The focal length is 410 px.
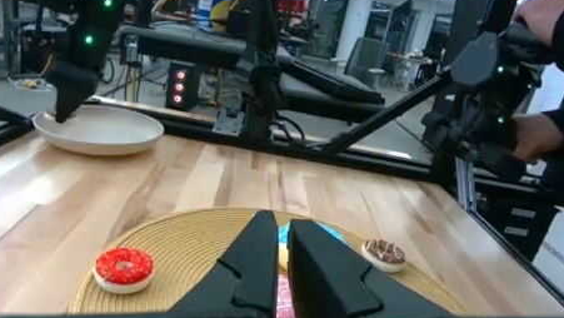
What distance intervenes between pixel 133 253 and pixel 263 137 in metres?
0.445

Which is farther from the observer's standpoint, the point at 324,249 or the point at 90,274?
the point at 90,274

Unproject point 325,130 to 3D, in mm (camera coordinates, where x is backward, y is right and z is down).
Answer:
(-812, 84, -55)

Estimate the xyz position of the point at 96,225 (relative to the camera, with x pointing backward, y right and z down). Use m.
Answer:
(-0.406, -0.193, 0.070)

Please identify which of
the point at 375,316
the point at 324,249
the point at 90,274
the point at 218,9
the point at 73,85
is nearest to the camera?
the point at 375,316

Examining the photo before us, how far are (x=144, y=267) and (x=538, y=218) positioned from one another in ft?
2.738

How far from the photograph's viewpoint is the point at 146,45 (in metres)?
0.994

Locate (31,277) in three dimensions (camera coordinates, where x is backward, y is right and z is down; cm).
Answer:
(-32.2, -21.0, 10.0)

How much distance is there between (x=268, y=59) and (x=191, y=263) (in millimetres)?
416

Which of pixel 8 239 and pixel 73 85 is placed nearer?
pixel 8 239

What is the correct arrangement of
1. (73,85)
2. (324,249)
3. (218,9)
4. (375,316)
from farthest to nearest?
(218,9)
(73,85)
(324,249)
(375,316)

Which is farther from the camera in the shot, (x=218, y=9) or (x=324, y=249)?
(x=218, y=9)

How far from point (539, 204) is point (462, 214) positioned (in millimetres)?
327

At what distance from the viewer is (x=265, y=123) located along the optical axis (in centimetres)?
75.0

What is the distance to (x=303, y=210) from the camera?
1.757 ft

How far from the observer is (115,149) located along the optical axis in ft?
1.817

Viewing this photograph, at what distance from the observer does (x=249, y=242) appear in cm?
8.4

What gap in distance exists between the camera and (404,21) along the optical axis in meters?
4.243

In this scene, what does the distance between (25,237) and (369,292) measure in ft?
1.309

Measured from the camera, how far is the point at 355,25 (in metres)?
4.187

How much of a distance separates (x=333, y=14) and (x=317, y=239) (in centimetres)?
420.1

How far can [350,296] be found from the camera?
0.212 feet

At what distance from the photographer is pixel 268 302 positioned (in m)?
0.061
